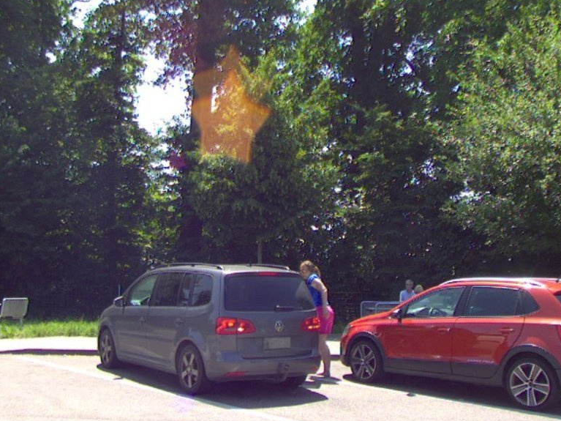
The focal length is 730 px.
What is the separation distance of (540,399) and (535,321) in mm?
851

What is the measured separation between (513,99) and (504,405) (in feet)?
38.0

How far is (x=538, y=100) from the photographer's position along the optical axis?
1905 cm

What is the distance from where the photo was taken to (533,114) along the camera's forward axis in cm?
2088

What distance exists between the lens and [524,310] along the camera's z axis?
8.80 metres

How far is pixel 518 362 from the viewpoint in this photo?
873cm

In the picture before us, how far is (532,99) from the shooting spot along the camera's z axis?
63.6 feet

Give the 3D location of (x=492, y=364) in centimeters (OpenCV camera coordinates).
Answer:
(274, 180, 897)

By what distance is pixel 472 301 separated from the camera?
9419 mm

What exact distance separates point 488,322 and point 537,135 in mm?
9978

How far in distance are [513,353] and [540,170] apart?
11876 millimetres

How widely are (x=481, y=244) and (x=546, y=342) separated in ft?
55.2

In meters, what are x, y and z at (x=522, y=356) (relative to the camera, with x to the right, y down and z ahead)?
(3.06, 1.70, 8.95)

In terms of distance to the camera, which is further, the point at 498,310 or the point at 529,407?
the point at 498,310

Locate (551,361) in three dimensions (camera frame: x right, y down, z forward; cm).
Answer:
(320, 165, 846)

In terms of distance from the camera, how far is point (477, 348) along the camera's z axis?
9.16 m

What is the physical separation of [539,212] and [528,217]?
7.68 ft

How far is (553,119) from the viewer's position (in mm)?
17987

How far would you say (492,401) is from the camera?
8.89 meters
